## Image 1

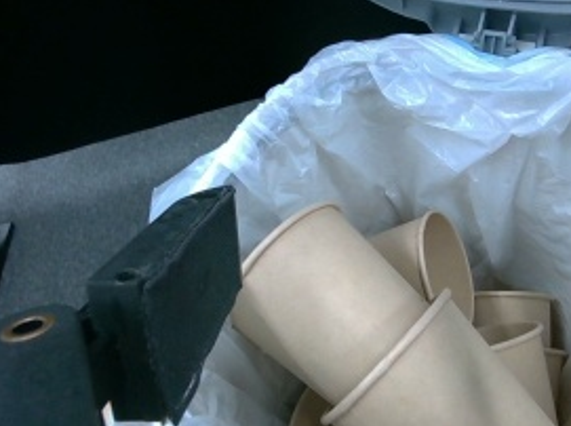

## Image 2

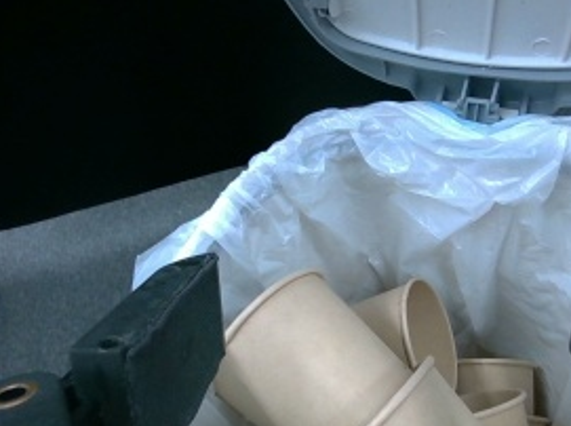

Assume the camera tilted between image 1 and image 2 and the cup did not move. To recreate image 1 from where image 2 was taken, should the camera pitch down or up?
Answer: down
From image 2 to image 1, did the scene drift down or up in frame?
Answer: up
